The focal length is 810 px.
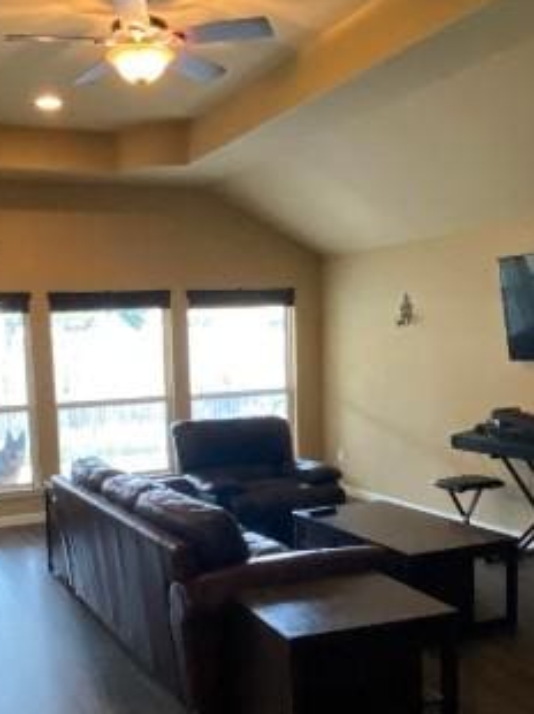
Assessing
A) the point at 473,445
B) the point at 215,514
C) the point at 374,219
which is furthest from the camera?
the point at 374,219

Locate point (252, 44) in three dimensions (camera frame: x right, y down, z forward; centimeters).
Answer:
(-11, -173, 482)

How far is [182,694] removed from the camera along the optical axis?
3.15 m

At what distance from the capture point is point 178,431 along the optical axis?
6.21 m

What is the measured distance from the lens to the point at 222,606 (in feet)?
9.64

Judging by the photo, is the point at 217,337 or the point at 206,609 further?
the point at 217,337

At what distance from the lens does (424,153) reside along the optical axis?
5.89m

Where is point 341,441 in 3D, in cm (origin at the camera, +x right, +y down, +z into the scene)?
(72, 88, 818)

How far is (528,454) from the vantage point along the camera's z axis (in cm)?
537

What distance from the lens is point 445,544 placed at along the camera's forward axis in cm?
410

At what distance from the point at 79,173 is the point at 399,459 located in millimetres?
3693

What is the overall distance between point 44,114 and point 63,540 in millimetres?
3106

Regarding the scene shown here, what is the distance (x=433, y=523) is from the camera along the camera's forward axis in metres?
4.62

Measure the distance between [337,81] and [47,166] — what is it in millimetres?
2788

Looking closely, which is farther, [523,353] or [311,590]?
[523,353]

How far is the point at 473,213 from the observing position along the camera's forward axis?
6306 mm

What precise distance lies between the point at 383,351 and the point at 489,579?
282 centimetres

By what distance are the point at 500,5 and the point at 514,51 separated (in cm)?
101

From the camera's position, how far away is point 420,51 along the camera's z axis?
4150 mm

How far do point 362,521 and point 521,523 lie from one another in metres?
1.98

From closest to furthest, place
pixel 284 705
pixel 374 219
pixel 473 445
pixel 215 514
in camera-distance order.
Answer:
pixel 284 705
pixel 215 514
pixel 473 445
pixel 374 219

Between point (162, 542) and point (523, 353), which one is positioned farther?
point (523, 353)

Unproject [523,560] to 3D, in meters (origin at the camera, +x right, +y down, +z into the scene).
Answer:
(1.71, 1.41, 5.58)
